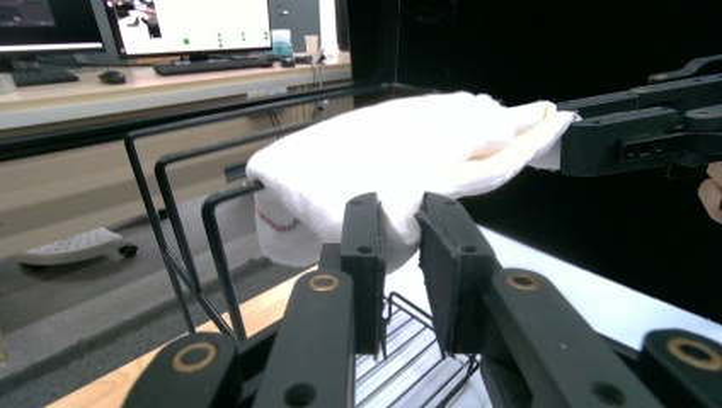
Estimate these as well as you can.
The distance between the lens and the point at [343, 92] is 1.26 m.
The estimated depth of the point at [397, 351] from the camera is 0.39 m.
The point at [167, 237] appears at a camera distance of 1.70 m.
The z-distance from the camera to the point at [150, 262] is 1.53 m.
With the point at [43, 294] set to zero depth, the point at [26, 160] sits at -0.36 m.
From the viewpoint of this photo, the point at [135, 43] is 1.34 m away.
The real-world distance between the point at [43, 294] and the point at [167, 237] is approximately 0.48 m.
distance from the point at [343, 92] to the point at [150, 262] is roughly 1.06 m
